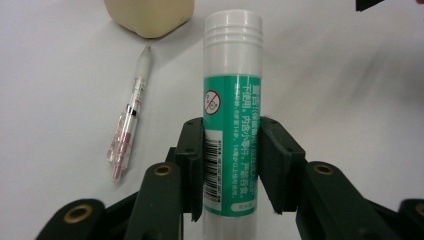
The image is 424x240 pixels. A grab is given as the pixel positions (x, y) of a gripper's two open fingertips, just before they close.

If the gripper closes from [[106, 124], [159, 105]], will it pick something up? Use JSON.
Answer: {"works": false, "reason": "slips"}

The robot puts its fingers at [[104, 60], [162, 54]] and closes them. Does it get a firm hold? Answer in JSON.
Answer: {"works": false, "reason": "off_balance"}

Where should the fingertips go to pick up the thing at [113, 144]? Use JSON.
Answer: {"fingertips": [[118, 102], [154, 103]]}

